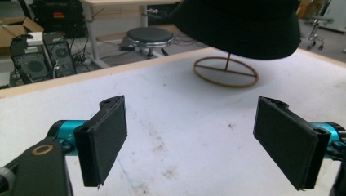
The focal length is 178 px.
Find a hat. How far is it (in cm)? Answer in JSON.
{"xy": [240, 25], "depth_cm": 29.2}
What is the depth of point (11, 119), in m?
0.260
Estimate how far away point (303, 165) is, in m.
0.066
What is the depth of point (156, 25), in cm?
262.1
